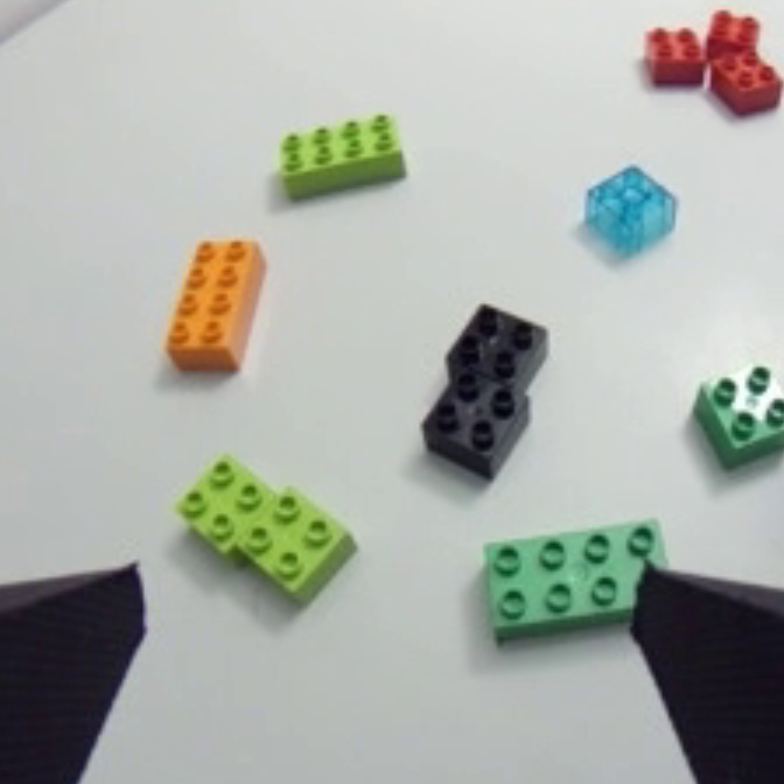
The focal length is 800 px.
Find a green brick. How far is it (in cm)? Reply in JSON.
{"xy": [568, 575], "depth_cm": 26.3}
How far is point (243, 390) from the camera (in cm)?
35.2
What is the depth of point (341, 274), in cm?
38.0
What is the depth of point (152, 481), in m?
0.335
